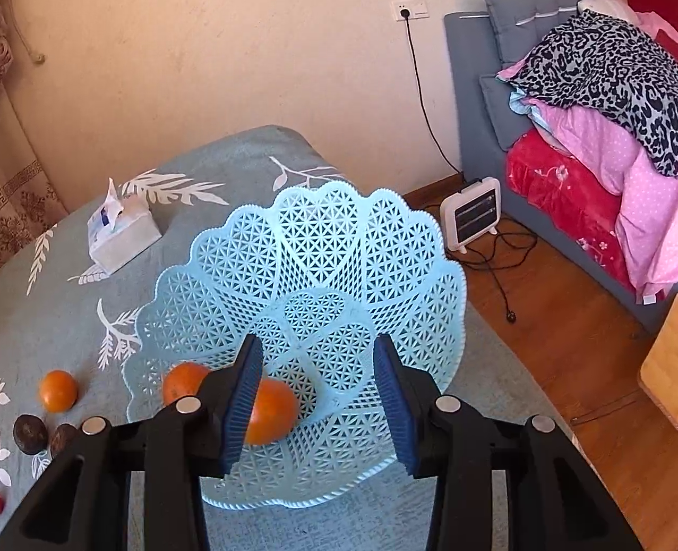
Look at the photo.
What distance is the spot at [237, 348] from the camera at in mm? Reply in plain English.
By my estimate, the spot at [237, 348] is 234 millimetres from the camera.
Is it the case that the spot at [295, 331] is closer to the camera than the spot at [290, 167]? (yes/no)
Yes.
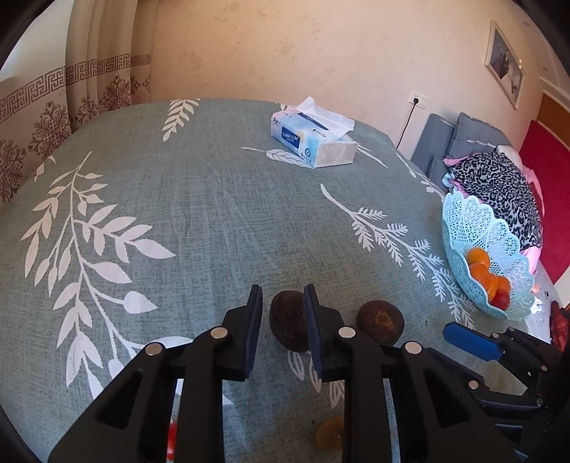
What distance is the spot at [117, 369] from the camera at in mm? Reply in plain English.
By my estimate, the spot at [117, 369] is 93 millimetres from the camera.
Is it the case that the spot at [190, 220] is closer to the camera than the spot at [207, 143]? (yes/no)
Yes.
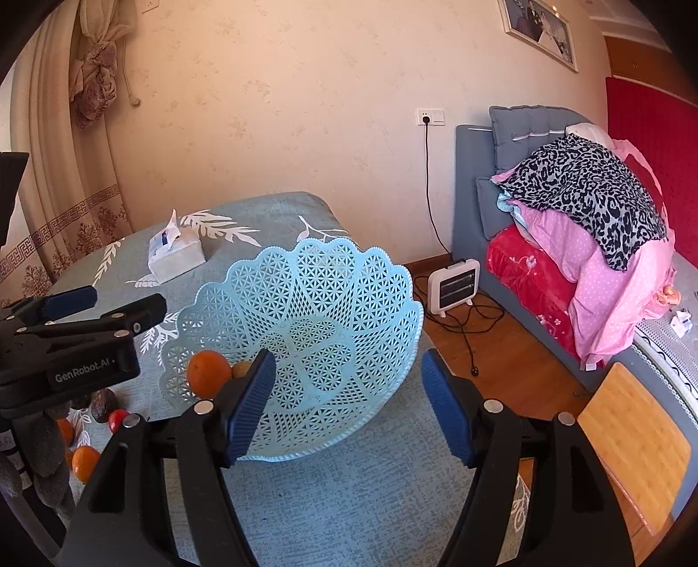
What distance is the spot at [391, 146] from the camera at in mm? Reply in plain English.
By my estimate, the spot at [391, 146] is 1179 millimetres from the camera.
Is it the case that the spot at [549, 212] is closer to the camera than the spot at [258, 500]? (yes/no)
No.
